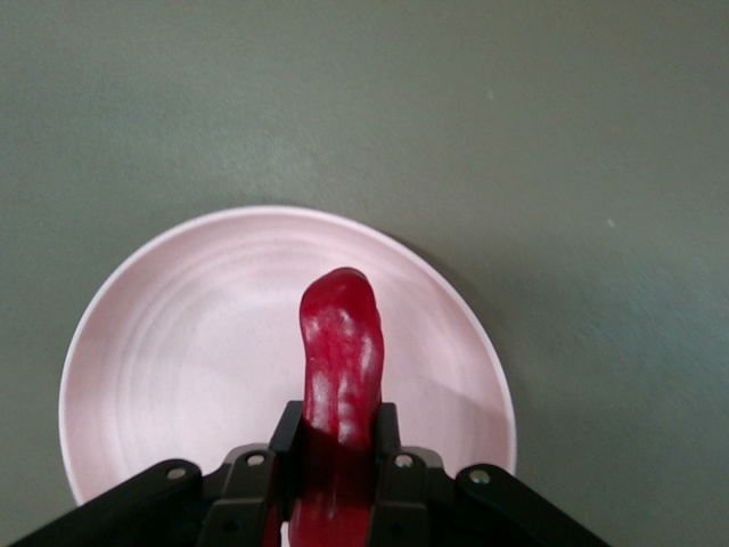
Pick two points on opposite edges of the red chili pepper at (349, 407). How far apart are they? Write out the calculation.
True size ~ 2.2 cm
Endpoints: (303, 406), (377, 409)
Apparent size = sqrt((377 - 303)**2 + (409 - 406)**2) = 74 px
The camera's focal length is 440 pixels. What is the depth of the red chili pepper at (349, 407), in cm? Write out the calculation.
Distance from the camera = focal length * true size / apparent size = 440 * 2.2 / 74 = 13.1 cm
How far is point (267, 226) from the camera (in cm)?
18.3
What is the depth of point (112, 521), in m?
0.094
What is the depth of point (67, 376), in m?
0.191
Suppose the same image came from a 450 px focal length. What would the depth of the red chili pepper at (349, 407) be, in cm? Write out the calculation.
Distance from the camera = focal length * true size / apparent size = 450 * 2.2 / 74 = 13.4 cm
